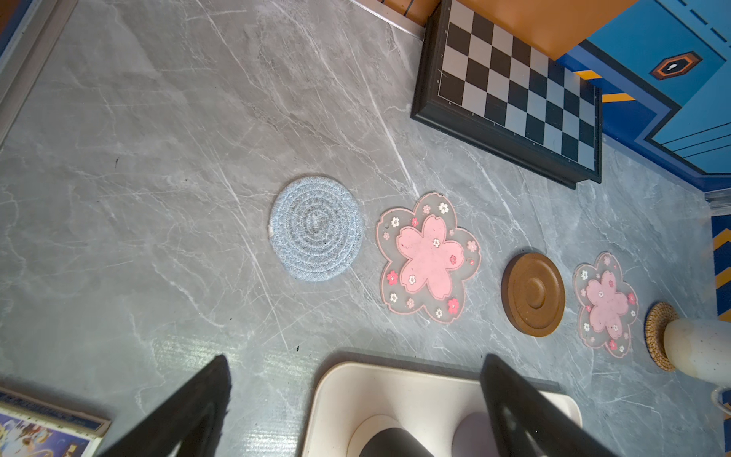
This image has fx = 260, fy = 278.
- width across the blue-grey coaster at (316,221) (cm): 10.2
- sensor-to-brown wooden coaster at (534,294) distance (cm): 36.7
